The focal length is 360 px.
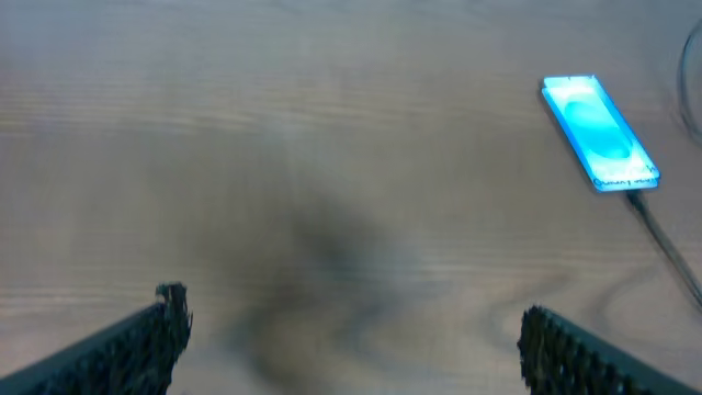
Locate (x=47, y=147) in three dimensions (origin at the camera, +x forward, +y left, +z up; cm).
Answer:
(33.8, 29.4, 4.8)

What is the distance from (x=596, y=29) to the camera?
1.674 feet

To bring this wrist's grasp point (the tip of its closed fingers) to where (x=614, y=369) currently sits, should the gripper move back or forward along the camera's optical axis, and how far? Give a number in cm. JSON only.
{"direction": "back", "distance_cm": 3.2}

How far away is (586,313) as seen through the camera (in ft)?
0.970

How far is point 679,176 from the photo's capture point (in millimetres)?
379

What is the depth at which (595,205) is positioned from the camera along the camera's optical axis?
1.151ft

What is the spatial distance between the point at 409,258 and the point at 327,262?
0.233ft

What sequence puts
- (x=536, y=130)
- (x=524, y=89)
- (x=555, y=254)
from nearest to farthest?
1. (x=555, y=254)
2. (x=536, y=130)
3. (x=524, y=89)

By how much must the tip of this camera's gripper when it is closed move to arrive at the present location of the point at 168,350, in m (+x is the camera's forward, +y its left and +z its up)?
(-0.003, 0.047, -0.006)

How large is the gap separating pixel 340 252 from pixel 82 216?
0.226 meters

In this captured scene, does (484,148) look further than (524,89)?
No

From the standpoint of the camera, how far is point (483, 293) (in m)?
0.299

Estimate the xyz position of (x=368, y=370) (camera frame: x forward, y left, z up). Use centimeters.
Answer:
(26.6, -1.0, -12.9)

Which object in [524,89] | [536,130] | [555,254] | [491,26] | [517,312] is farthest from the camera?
[491,26]

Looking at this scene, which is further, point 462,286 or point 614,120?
point 614,120

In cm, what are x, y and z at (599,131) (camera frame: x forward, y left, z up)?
(39.4, -27.4, 7.5)

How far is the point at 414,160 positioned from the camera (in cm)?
36.3

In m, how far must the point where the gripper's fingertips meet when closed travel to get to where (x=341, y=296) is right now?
0.200

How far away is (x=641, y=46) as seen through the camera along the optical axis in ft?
1.627

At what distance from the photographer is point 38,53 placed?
399mm

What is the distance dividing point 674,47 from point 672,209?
0.975ft

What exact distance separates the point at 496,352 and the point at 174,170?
0.322m

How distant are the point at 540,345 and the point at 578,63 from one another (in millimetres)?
503

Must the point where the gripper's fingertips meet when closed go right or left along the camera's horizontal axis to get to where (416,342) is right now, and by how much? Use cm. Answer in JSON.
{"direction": "right", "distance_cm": 4.9}

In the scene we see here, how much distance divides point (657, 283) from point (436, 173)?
21.7 cm

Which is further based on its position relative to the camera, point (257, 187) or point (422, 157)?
point (422, 157)

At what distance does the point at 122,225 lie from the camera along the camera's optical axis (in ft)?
0.999
